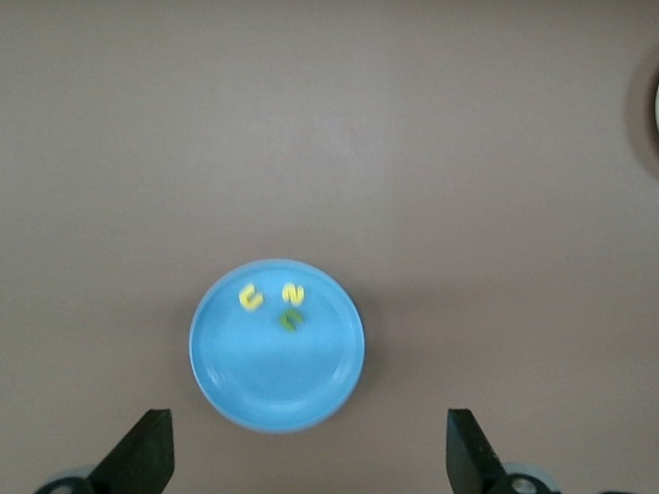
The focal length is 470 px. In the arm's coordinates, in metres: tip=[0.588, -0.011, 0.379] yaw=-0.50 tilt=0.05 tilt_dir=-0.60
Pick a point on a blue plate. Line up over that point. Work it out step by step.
Blue plate: pixel (277, 362)
Going straight down, the gripper lands at: (317, 269)
Offset right in the image ≈ -0.051 m
Offset up in the image ≈ -0.113 m
Image right, in the arm's axes = (cos(yaw), sin(yaw)) = (cos(-0.50), sin(-0.50)) = (0.878, -0.479)
Image up, in the arm's axes = (-sin(yaw), cos(yaw)) = (0.479, 0.878)
Move = offset right · image right + offset up · image up = -0.051 · (0.878, -0.479) + (-0.113) · (0.479, 0.878) = (-0.099, -0.075) m
Goal = tip + move = (0.588, -0.011) + (-0.099, -0.075) = (0.489, -0.086) m
Length of the move = √((-0.099)² + (-0.075)²) = 0.124 m
Already lined up (within 0.02 m)? 0.124 ≥ 0.02, so no
